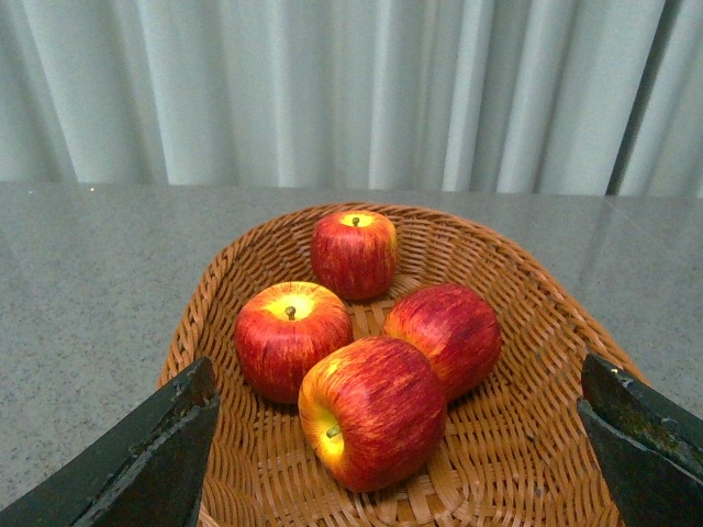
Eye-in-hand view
At which pixel can you see a plain red apple, and how far away, in millimeters? It may not be in the frame, in which case answer 'absent'.

column 446, row 336, 240 millimeters

Is the apple basket @ column 516, row 439 more in the foreground than the surface at column 614, row 77? It may not be in the frame, in which case answer 'absent'.

Yes.

camera to the surface at column 623, row 339 distance pls

347 millimeters.

Depth to the surface at column 41, row 194, please.

604 millimeters.

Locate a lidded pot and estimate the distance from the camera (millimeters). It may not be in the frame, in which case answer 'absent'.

absent

Give a pixel on a stem-up apple, and its distance along the optical axis in millimeters. It may not be in the frame, in which case answer 'absent'.

column 291, row 338, 235 millimeters

